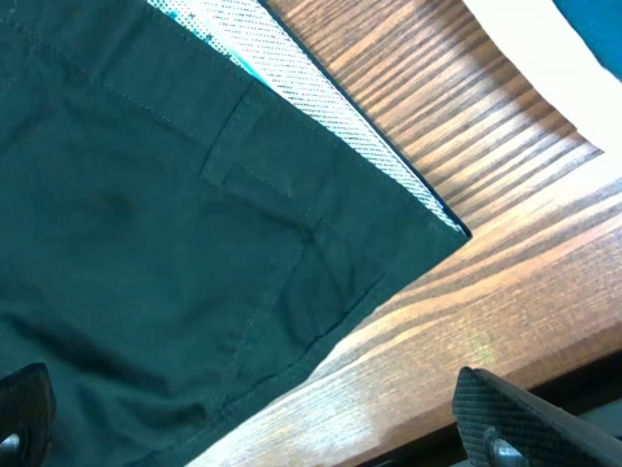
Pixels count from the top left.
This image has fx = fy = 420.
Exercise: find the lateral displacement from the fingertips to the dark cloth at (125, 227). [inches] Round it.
3 inches left
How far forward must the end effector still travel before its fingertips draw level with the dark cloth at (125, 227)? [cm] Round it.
approx. 12 centimeters
